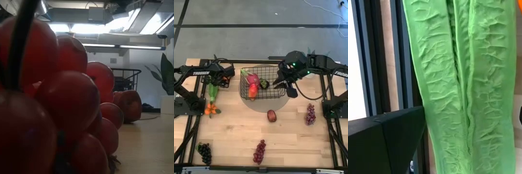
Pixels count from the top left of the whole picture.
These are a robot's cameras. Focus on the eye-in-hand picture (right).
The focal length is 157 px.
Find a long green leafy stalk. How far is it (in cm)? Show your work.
Position in the image: (466, 82)
Opposite edges: (418, 87), (514, 87)
Size in the image = 514 - 418 = 96 px
Actual size ≈ 5.9 cm
Depth = focal length · actual size / size in the image = 157 · 5.9 / 96 = 9.6 cm
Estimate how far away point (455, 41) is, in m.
0.090
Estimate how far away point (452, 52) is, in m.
0.091
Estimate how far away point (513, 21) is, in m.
0.087
